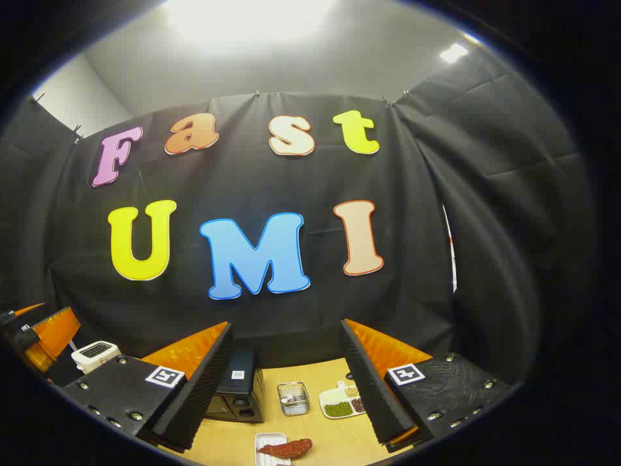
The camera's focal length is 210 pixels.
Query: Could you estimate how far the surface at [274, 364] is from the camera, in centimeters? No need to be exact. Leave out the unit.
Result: 61
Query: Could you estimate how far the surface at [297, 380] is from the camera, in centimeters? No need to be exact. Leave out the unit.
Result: 52
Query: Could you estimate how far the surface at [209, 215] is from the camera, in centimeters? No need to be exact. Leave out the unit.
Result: 63
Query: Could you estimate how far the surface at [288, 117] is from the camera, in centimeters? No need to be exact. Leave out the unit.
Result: 77
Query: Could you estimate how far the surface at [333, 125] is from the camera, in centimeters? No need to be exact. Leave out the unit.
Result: 82
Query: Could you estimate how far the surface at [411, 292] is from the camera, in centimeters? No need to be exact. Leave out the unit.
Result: 75
